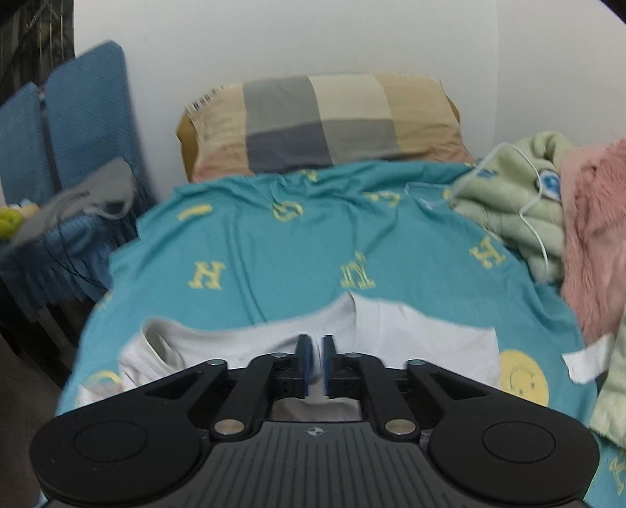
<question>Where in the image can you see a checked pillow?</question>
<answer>column 321, row 121</answer>
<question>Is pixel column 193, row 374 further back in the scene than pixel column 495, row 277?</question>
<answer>No.</answer>
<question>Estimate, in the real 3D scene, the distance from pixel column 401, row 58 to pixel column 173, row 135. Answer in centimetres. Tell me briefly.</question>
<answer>My estimate is 77.2 centimeters.</answer>
